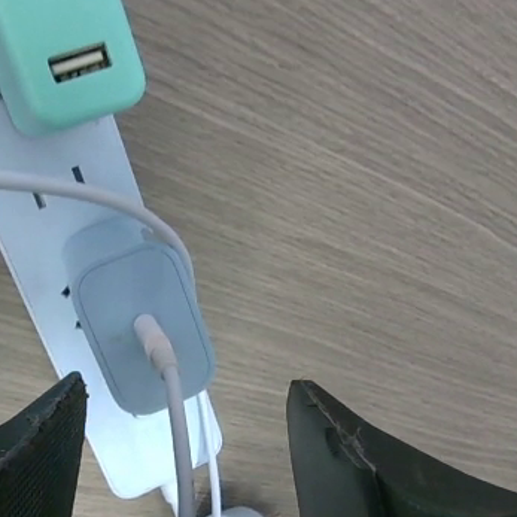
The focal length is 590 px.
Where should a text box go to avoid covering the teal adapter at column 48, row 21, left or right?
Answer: Right.
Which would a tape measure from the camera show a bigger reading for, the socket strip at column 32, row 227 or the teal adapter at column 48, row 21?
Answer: The socket strip.
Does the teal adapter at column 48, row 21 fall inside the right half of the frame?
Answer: No.
